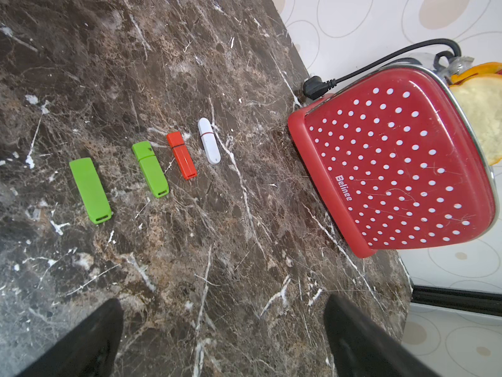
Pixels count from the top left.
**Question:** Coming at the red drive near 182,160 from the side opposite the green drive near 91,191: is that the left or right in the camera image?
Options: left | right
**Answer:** right

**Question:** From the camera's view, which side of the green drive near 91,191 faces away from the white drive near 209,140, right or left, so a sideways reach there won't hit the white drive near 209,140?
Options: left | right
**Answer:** left

